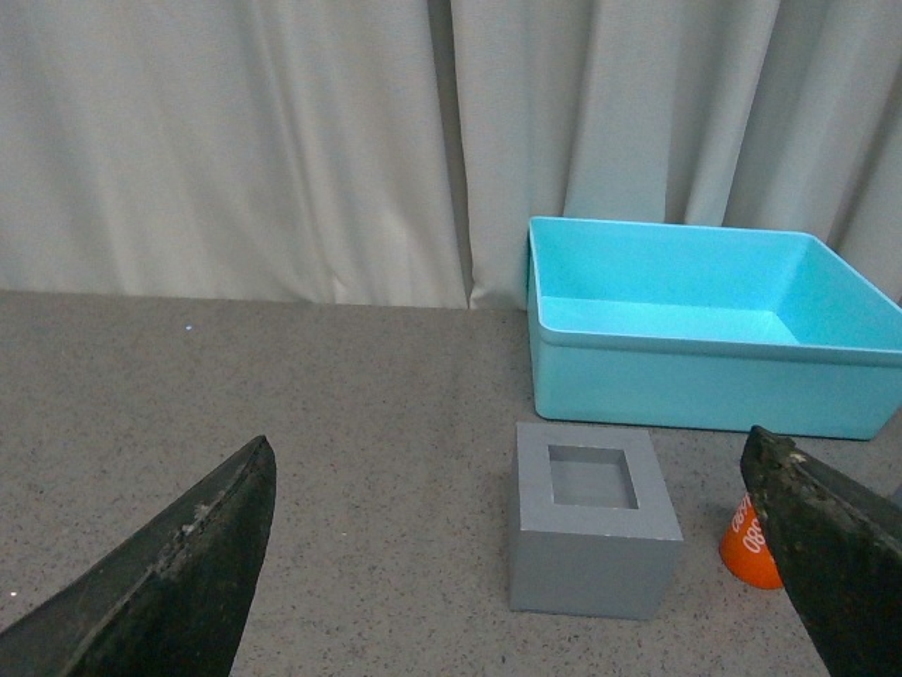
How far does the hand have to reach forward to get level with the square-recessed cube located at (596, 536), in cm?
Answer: Approx. 13.9 centimetres.
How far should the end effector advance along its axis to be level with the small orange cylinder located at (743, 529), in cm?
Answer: Approx. 17.9 centimetres.
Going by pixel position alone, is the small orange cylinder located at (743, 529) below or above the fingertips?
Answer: Below.
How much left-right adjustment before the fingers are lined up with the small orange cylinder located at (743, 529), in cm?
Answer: 18.4 centimetres to the right.
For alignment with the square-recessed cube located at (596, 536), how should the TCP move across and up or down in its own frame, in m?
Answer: 0.072 metres to the right; 0.180 metres down.
